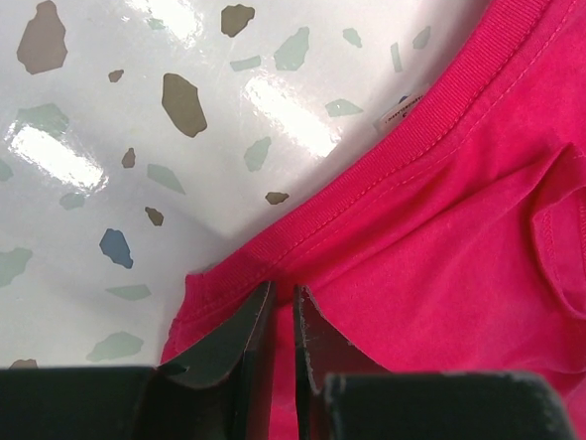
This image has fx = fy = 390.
With the spot at pixel column 164, row 261 set to zero depth, the spot at pixel column 490, row 319 sits at 4.0cm.
In camera coordinates, the spot at pixel column 191, row 281 has a depth of 14.6cm.
The vector from the spot at pixel column 490, row 319 to the spot at pixel column 74, row 93 has a length of 19.8cm.
Measured from the camera, the spot at pixel column 74, row 93 is 12.2cm away.
Measured point to point, the spot at pixel column 182, row 151 and the spot at pixel column 79, row 347 are 8.3cm apart.
